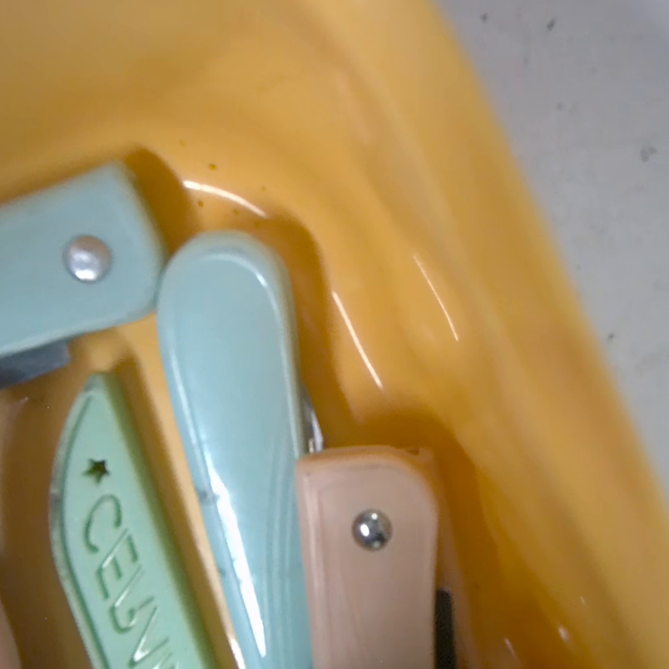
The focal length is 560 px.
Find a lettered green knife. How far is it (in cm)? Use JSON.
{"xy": [138, 599], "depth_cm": 9.9}
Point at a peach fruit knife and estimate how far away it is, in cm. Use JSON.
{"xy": [371, 591], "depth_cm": 8.5}
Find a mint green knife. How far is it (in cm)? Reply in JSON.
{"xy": [230, 433], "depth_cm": 9.0}
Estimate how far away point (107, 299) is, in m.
0.087
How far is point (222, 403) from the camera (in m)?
0.090
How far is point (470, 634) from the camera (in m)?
0.102
